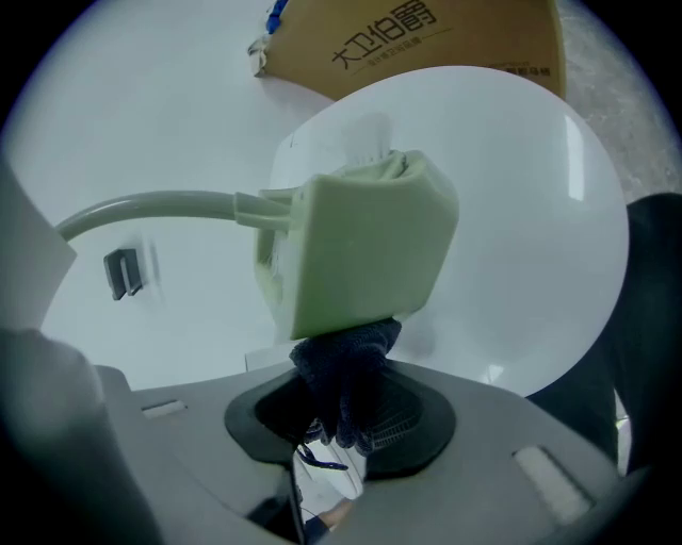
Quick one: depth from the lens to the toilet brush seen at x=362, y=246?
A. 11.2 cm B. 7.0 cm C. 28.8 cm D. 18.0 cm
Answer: B. 7.0 cm
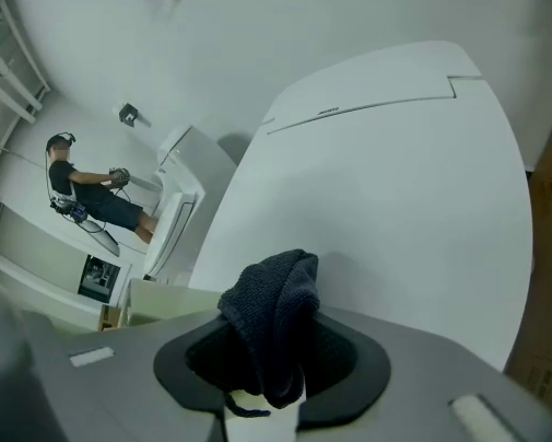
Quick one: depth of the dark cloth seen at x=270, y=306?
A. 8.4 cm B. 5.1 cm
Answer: A. 8.4 cm
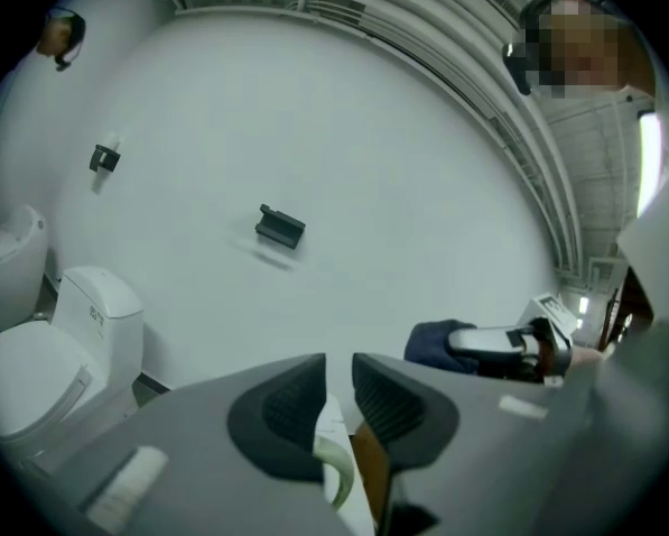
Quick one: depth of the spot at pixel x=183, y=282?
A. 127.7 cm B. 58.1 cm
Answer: B. 58.1 cm
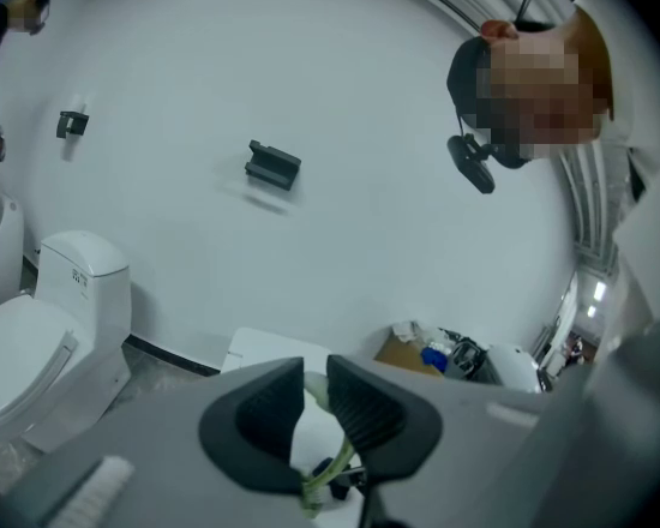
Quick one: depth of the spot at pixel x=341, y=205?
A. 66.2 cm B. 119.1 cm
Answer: A. 66.2 cm
